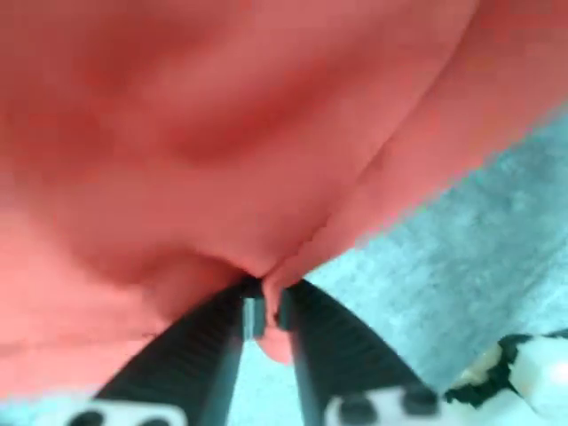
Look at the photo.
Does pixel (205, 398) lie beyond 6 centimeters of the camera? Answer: yes
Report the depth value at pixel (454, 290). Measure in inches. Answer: Pixel (454, 290) sits about 6 inches away.
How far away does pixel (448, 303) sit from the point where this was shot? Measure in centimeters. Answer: The camera is 17 centimeters from pixel (448, 303).
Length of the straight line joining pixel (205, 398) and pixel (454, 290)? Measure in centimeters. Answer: About 12 centimeters, straight-line.
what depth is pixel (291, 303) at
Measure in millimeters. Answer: I'd say 114 millimeters.
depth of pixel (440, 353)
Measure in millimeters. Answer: Approximately 190 millimeters.
